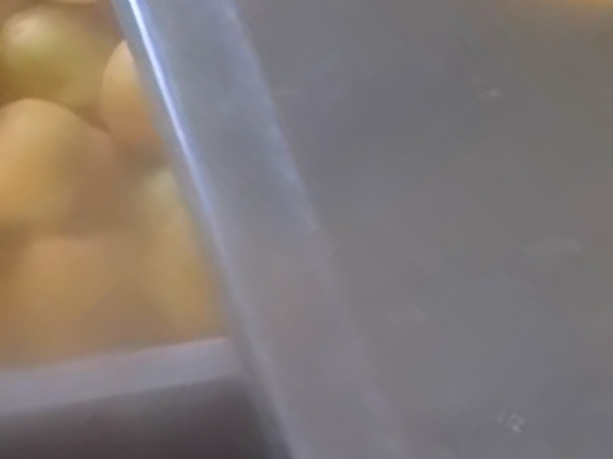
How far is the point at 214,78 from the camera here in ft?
0.85

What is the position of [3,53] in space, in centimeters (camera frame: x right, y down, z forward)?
(-14.2, -8.3, 49.0)

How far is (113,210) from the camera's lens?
0.46 m

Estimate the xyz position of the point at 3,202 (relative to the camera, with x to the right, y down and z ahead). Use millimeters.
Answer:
(-130, -12, 449)

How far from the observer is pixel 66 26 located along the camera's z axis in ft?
1.64

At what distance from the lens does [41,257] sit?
454mm

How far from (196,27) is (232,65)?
14 mm

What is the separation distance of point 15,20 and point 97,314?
150 mm

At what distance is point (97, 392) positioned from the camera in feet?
1.35

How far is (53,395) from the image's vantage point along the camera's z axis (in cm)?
41.4

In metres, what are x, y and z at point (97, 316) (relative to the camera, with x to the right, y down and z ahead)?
(-0.090, 0.038, 0.456)

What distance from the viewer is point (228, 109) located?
25.7 cm

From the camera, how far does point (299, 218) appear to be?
255 mm

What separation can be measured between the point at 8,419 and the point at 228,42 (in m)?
0.21

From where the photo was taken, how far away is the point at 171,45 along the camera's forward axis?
260 mm
